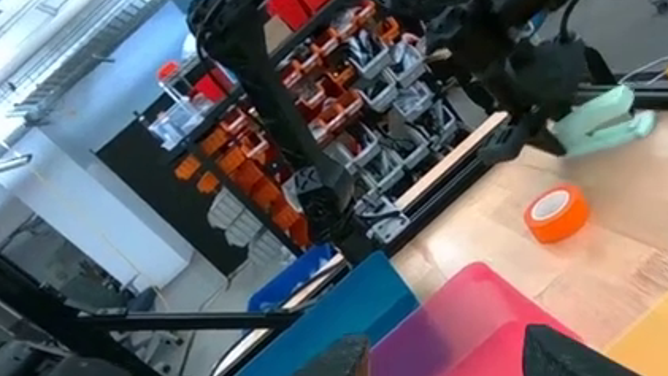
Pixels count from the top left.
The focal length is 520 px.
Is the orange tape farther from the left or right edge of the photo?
left
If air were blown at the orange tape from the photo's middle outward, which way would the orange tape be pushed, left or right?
right
